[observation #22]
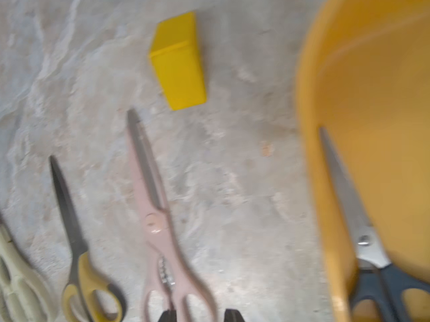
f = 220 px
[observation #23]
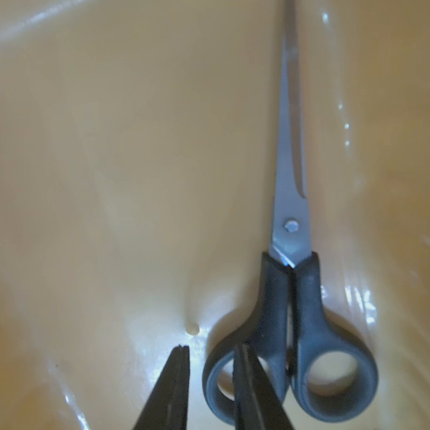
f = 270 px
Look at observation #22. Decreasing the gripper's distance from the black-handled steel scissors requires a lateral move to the right.
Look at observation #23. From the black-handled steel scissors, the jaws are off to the left as seen in the photo.
